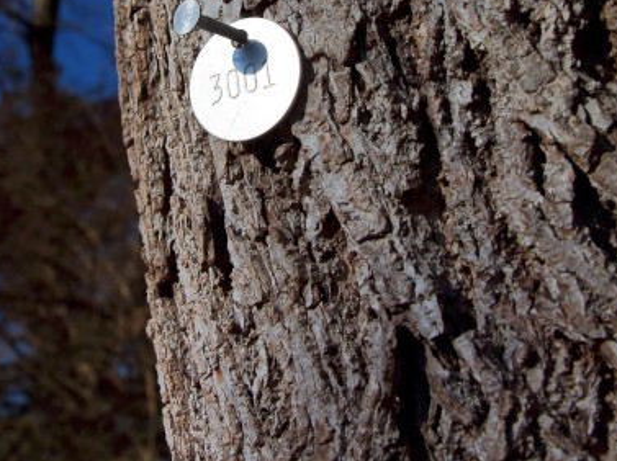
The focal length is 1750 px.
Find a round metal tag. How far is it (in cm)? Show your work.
Position in the image: (246, 80)
Endpoints: (208, 131), (283, 30)
Size in pixels = √((283 − 208)² + (131 − 30)²) = 126 px
Real size ≈ 3.1 cm
Depth = focal length × real size / size in pixels = 1750 × 3.1 / 126 = 43.1 cm
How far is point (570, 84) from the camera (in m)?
0.407
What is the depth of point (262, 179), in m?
0.434
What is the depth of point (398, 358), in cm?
40.9
